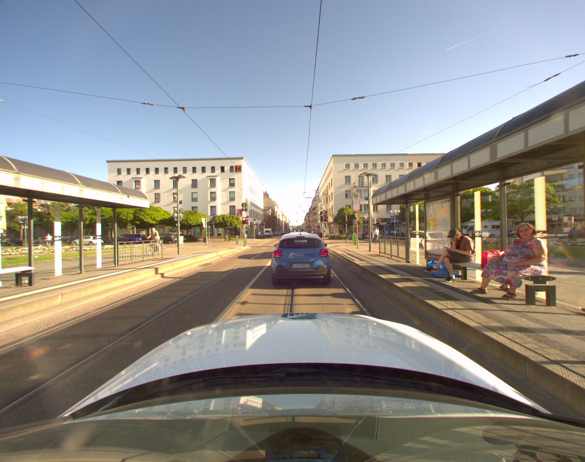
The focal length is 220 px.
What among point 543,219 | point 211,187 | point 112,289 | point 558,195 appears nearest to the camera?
point 543,219

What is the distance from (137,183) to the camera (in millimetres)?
51645

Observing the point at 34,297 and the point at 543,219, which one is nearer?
the point at 543,219

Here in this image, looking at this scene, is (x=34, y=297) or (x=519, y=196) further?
(x=519, y=196)

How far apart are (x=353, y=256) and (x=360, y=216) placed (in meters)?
32.4

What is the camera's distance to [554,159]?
359 cm

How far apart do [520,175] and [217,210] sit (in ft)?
161

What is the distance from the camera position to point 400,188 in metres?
6.11

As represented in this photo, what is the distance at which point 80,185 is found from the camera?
5.75 meters

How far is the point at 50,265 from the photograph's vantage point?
35.6ft

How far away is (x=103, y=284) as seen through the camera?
563 centimetres

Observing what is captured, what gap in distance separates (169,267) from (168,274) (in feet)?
1.94

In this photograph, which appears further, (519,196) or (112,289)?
(519,196)

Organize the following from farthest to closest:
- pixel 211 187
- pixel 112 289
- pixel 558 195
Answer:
pixel 558 195
pixel 211 187
pixel 112 289

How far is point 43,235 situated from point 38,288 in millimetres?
88357

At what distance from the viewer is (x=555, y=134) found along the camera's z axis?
2.41 m

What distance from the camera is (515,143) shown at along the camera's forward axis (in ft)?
9.41

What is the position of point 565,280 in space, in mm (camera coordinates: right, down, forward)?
(6912, 1294, 5634)

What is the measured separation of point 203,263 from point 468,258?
10425 millimetres

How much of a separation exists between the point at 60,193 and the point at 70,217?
48.7 m

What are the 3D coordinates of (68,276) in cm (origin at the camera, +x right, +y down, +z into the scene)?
(-704, 142, 677)

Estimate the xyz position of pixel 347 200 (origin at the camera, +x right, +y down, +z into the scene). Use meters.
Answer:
(11.13, -6.28, 48.22)

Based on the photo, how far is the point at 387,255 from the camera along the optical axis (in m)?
10.3
